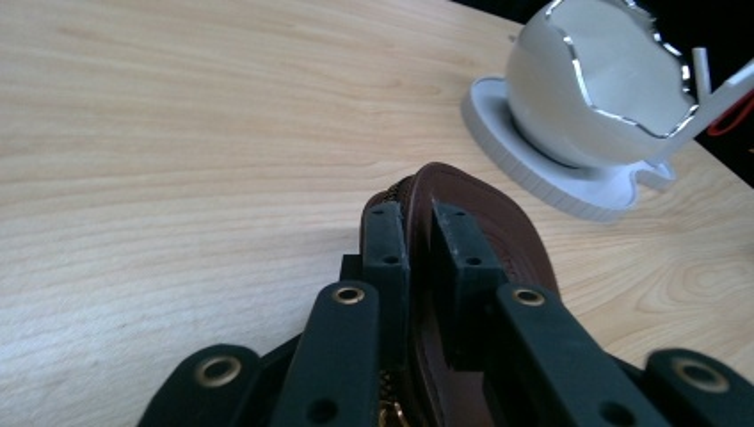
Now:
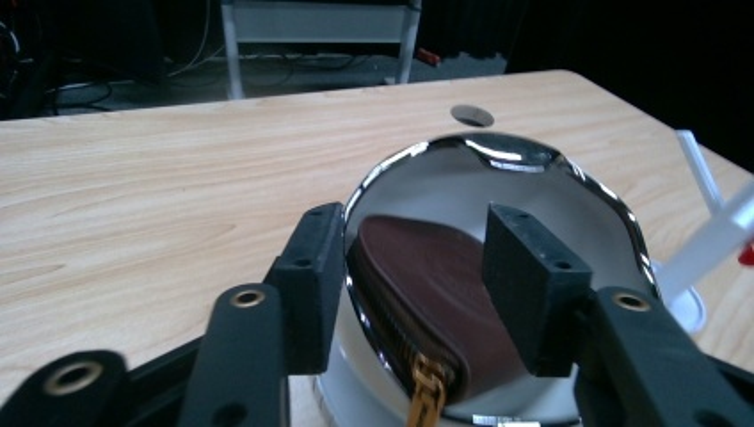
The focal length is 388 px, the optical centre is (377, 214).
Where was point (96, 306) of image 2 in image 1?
[327, 55]
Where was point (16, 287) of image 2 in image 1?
[270, 26]
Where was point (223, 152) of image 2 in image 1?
[365, 0]
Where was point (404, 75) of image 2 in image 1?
hidden
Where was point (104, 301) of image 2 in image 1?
[330, 54]
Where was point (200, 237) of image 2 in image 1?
[374, 43]
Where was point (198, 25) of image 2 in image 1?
out of view
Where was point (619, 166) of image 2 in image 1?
hidden
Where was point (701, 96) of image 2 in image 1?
hidden
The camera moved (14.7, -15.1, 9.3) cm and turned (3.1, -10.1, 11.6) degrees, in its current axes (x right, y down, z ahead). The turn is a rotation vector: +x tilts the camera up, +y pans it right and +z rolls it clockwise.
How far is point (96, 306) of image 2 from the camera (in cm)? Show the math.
Same point in image 1: (327, 55)
Lens distortion: small
Corrected for the turn = (327, 55) rotated by (-3.1, 10.1, -11.6) degrees = (368, 87)
Parallax in x = 368 - 96 = 272 px
Pixels from centre = 368 - 377 = -9 px
Depth = (focal length * move right - pixels from centre * move ahead) / parallax = (388 * 14.7 - (-9) * 9.3) / 272 = (5703.6 - (-83.7)) / 272 = 5787.3 / 272 = 21.3 cm
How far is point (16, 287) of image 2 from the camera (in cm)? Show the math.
Same point in image 1: (270, 26)
Lens distortion: small
Corrected for the turn = (270, 26) rotated by (-3.1, 10.1, -11.6) degrees = (311, 75)
Parallax in x = 311 - 16 = 295 px
Pixels from centre = 311 - 377 = -66 px
Depth = (focal length * move right - pixels from centre * move ahead) / parallax = (388 * 14.7 - (-66) * 9.3) / 295 = (5703.6 - (-613.8)) / 295 = 6317.4 / 295 = 21.4 cm
